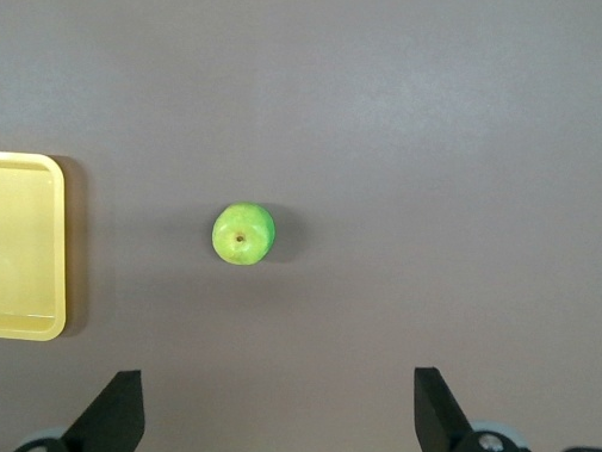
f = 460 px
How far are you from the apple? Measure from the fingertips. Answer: 0.414 m, roughly.
